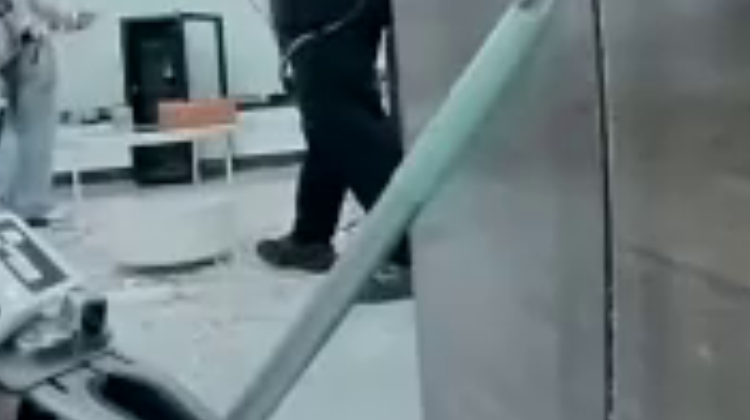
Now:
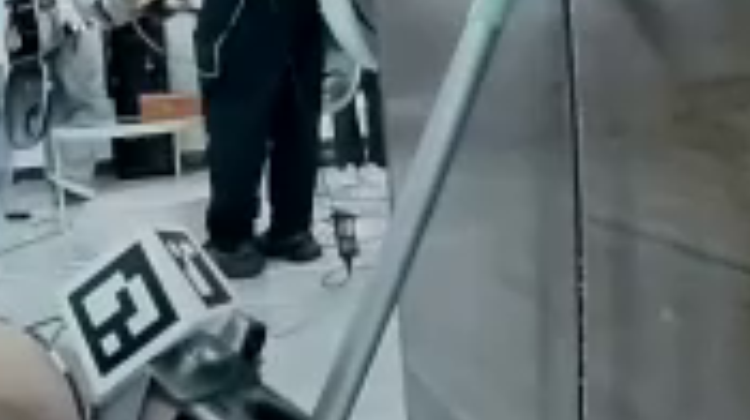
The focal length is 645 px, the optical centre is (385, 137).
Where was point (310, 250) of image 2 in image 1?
[325, 259]
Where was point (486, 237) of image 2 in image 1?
[507, 259]
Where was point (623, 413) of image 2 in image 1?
out of view
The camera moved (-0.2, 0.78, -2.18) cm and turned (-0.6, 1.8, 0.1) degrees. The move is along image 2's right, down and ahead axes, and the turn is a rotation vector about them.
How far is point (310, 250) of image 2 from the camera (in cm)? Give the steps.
Same point in image 1: (325, 259)
Lens distortion: small
Corrected for the turn = (325, 259) rotated by (0.6, -1.8, -0.1) degrees = (305, 253)
Shift in x = 305 - 310 = -5 px, too small to triangulate
Depth by eye: about 191.5 cm
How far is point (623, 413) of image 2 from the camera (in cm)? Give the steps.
Same point in image 1: out of view, so can't triangulate
Depth by eye: about 33.8 cm
